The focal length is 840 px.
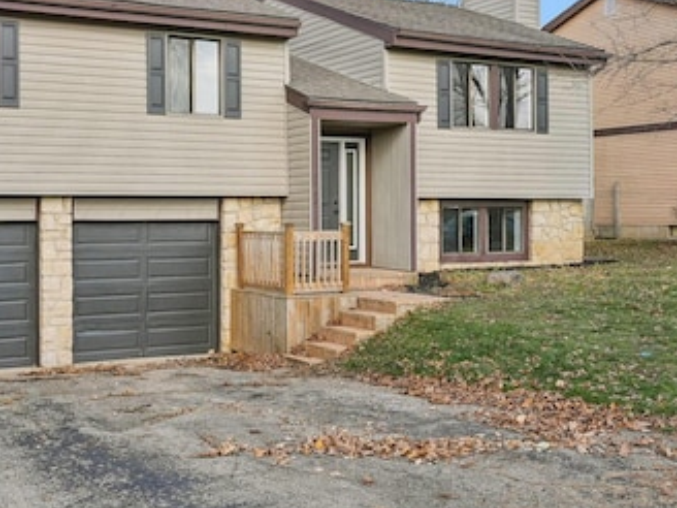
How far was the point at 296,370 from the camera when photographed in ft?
36.7

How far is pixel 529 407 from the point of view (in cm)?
838

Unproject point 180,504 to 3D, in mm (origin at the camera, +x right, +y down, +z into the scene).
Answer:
(-985, 1561, 5227)

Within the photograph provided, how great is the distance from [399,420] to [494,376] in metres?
1.93

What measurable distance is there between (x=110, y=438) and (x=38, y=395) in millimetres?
2622

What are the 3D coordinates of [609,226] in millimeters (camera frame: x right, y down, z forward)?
(7504, -816, 25072)

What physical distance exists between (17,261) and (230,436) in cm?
580

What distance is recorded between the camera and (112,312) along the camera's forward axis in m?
12.2

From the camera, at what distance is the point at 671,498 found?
5574 mm

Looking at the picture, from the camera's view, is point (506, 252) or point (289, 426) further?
point (506, 252)

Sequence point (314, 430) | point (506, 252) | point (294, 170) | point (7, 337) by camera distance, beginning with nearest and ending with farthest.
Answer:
point (314, 430) → point (7, 337) → point (294, 170) → point (506, 252)

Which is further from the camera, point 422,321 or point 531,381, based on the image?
point 422,321

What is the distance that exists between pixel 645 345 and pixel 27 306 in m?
7.86

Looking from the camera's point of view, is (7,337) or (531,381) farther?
(7,337)

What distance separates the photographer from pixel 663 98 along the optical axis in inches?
947

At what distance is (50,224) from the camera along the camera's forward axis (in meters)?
11.5

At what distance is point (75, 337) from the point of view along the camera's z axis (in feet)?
39.0

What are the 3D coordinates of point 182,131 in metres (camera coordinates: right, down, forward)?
(-2.33, -1.84, 12.39)

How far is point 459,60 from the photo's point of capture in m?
15.6

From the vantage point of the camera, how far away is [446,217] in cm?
1574

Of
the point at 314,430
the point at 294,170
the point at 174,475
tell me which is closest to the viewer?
the point at 174,475

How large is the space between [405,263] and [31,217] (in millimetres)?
6213

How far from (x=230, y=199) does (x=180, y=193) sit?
0.92 metres
